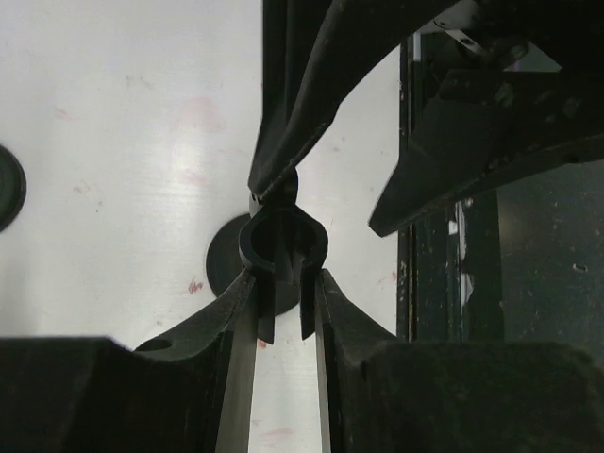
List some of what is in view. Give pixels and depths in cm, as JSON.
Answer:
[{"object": "clip", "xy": [284, 243], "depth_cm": 15.3}]

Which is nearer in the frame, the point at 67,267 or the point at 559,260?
the point at 67,267

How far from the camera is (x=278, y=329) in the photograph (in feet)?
1.32

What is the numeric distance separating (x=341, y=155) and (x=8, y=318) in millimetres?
382

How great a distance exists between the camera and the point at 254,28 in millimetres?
448

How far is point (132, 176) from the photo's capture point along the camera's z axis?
387 mm

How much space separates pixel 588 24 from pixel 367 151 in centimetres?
37.1

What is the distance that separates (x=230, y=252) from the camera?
39.0cm

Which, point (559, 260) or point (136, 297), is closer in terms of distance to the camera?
point (136, 297)

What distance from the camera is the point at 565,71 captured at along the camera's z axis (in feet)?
0.37

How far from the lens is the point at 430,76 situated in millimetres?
501

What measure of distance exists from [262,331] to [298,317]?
0.874ft

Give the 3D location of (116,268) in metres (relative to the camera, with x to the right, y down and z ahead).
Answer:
(-0.190, 0.038, 0.371)

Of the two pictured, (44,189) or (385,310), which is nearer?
(44,189)

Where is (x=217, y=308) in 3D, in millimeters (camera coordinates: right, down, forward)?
(-24, 21, 100)

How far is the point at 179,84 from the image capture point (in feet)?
1.36

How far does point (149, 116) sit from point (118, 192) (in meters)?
0.09

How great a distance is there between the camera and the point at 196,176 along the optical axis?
40.4cm
